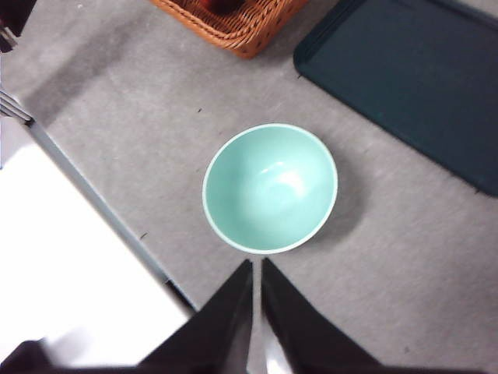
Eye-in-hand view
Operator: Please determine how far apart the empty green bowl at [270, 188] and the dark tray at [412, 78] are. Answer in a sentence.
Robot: My estimate is 7.3 inches.
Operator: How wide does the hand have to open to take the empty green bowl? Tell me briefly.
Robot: Somewhere near 4.7 inches.
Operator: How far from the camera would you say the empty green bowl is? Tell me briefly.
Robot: Estimated at 14.1 inches.
